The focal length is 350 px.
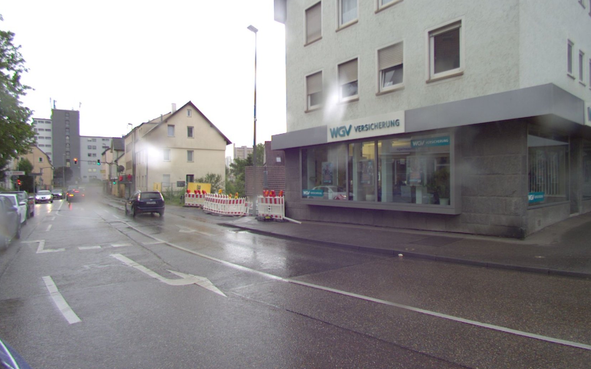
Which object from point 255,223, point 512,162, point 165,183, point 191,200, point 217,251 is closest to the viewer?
point 512,162

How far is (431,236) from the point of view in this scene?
33.7ft

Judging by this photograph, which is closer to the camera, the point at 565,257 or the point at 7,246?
the point at 565,257

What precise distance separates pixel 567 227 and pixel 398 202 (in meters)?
4.67

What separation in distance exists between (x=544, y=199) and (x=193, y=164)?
127 ft

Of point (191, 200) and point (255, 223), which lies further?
point (191, 200)

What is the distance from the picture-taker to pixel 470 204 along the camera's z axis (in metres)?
9.77

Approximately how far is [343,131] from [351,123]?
0.47 metres

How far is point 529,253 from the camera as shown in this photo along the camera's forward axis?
24.7 ft

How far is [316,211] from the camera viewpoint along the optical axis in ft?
48.0

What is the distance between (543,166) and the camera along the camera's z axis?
13151mm

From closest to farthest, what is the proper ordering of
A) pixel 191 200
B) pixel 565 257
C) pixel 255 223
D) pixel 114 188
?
pixel 565 257 → pixel 255 223 → pixel 191 200 → pixel 114 188

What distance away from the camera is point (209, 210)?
77.9 feet

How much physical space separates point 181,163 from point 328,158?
3211cm

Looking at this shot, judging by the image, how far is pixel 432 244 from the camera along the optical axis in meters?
10.6

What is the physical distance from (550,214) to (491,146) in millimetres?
2768

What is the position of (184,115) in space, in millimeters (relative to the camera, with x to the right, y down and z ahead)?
(-13483, -8117, 42593)

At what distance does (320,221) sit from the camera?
14.4 meters

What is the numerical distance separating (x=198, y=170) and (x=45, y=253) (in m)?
35.4

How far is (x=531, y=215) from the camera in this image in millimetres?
8964

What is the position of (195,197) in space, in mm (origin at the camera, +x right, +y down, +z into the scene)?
(-7832, 975, 27572)

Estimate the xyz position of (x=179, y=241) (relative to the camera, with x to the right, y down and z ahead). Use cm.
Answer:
(-1381, 662, 4207)

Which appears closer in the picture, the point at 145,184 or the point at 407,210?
the point at 407,210
